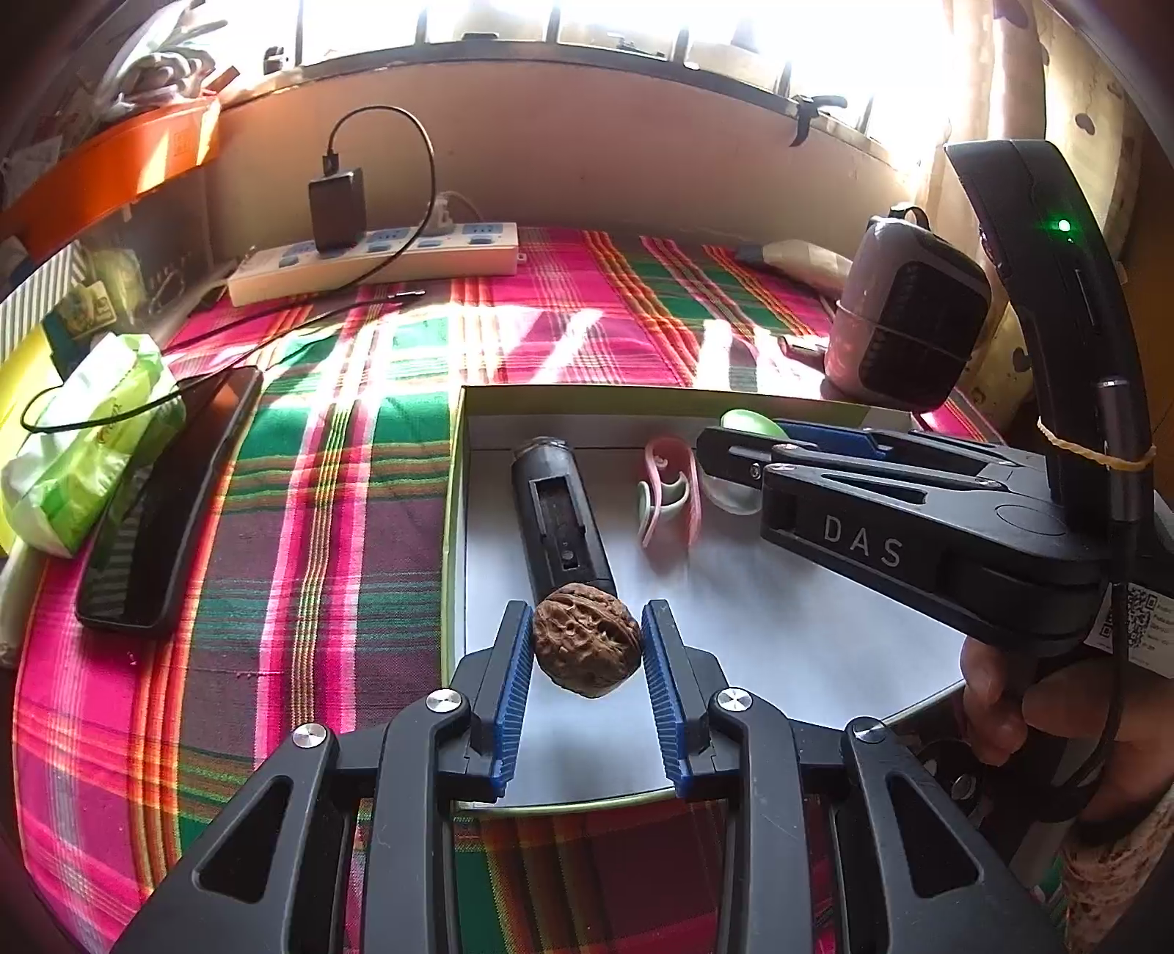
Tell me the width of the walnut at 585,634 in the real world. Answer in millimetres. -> Something like 26 mm.
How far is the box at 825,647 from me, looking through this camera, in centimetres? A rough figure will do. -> It's 15 cm away.
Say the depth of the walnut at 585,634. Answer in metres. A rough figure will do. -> Its depth is about 0.11 m.
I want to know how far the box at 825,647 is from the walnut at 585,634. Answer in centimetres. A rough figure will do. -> ~11 cm
